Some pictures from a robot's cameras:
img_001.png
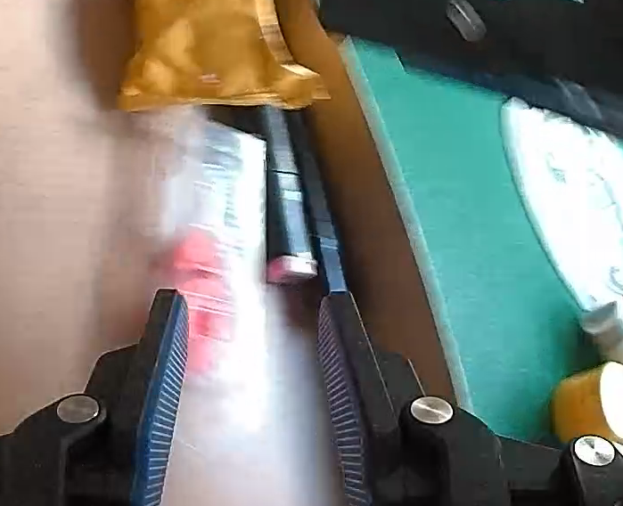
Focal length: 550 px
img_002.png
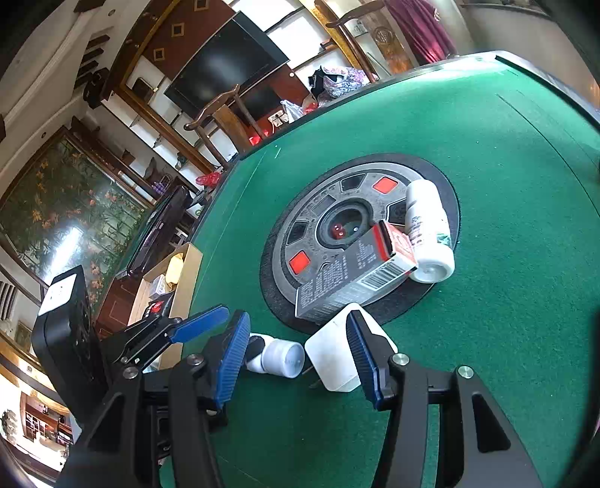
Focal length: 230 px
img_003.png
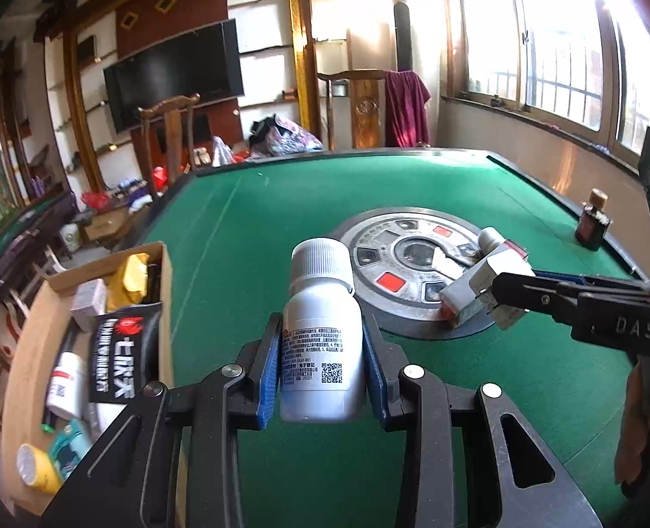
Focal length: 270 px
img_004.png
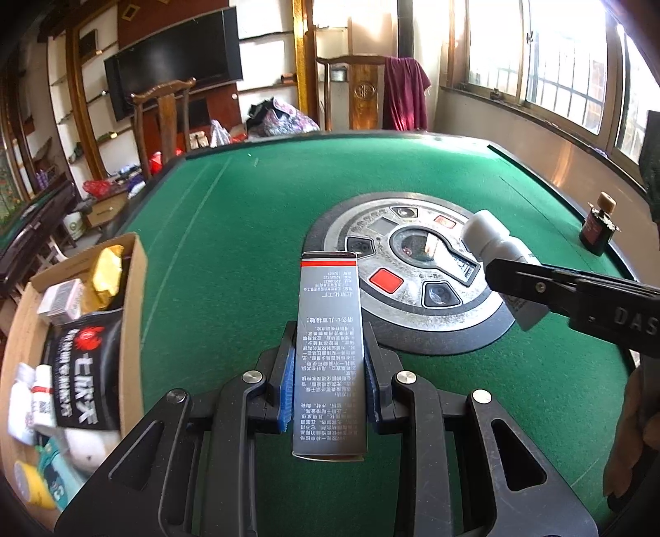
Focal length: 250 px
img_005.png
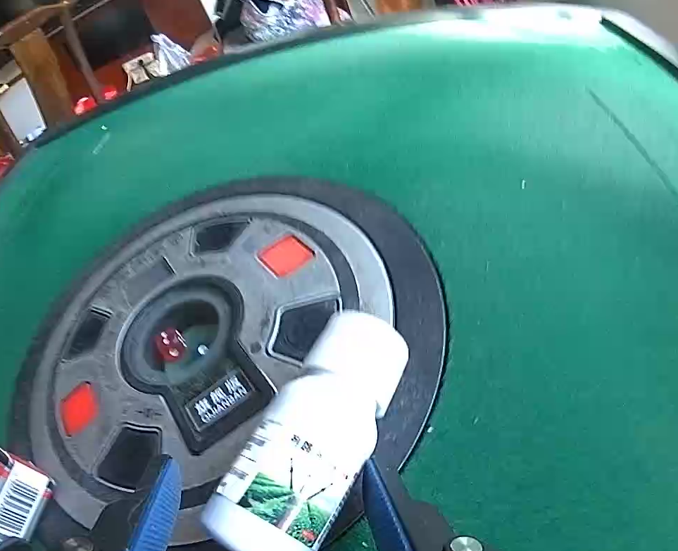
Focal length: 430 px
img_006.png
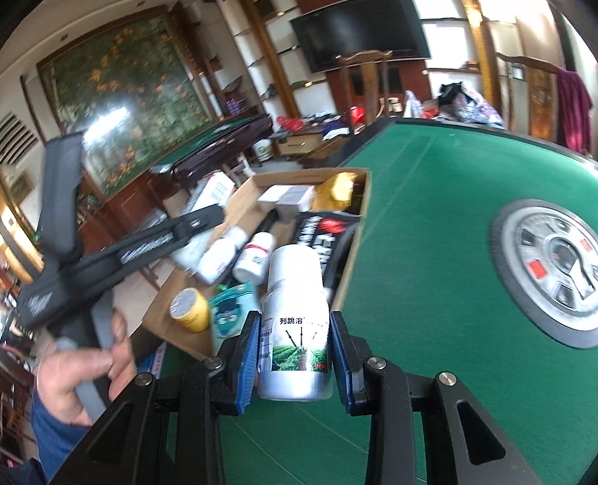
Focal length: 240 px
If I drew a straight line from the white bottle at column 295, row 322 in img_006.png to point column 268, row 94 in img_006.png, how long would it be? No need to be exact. 315 centimeters
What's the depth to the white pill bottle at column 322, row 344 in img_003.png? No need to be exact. 9 centimeters
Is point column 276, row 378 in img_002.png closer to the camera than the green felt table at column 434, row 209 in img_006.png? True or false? True
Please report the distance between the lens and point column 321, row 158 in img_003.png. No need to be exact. 60 centimeters
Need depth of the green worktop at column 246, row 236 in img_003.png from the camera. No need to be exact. 35 centimeters
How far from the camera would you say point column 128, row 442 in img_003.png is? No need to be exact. 4 centimeters
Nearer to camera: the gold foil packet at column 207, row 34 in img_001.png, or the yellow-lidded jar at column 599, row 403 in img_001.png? The gold foil packet
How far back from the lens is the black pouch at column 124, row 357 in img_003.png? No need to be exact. 13 centimeters
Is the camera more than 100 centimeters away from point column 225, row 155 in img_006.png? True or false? True
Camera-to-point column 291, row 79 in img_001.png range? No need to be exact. 20 centimeters
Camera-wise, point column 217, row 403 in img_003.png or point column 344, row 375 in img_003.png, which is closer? Point column 217, row 403 in img_003.png
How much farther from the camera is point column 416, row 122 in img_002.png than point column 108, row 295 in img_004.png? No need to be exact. 9 centimeters
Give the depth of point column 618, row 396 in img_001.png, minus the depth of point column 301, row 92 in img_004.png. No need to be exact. -143 centimeters
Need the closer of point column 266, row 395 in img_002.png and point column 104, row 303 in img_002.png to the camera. Point column 266, row 395 in img_002.png
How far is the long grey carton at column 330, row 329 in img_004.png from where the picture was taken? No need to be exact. 10 centimeters
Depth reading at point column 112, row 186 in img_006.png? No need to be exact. 210 centimeters
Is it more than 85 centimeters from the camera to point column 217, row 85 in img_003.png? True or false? True
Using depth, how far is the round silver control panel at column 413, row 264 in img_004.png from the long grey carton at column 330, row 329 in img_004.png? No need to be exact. 15 centimeters
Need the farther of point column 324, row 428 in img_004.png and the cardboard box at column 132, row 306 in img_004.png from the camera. The cardboard box at column 132, row 306 in img_004.png
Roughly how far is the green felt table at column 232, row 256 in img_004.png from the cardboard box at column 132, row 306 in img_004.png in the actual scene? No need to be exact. 11 centimeters
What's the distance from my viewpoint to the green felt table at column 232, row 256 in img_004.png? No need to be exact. 24 centimeters
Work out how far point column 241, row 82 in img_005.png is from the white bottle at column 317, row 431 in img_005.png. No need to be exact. 40 centimeters
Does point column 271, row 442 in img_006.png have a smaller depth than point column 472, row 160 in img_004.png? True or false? True
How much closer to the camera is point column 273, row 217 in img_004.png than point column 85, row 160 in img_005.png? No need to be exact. 12 centimeters
